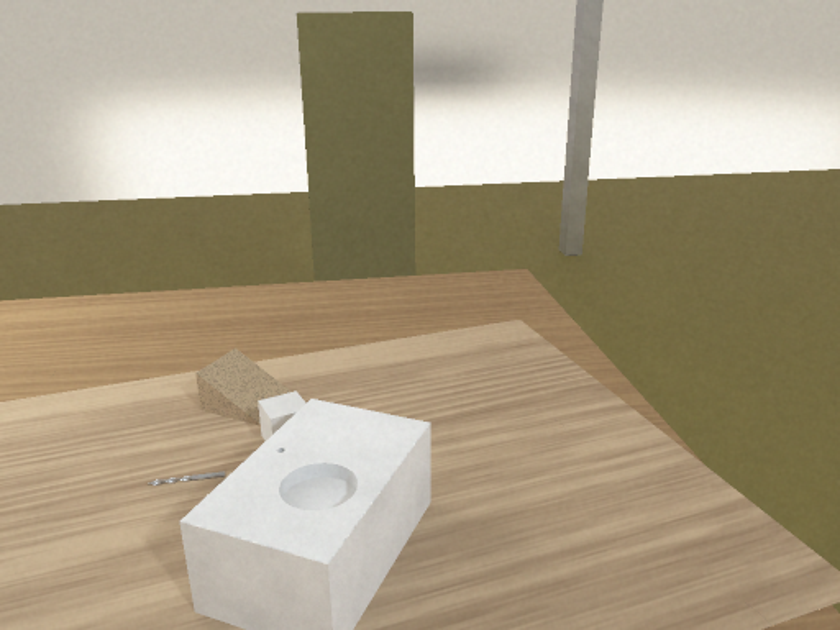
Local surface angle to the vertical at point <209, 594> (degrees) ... 0
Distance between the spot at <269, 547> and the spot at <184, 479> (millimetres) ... 175
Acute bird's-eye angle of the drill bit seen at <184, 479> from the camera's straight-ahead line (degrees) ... 78
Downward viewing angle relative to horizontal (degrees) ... 23
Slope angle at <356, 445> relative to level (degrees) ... 0
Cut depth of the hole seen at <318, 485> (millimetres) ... 10
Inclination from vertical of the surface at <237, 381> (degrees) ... 61
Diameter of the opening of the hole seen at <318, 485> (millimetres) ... 43
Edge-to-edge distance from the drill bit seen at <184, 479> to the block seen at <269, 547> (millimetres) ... 58
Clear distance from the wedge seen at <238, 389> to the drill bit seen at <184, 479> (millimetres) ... 65
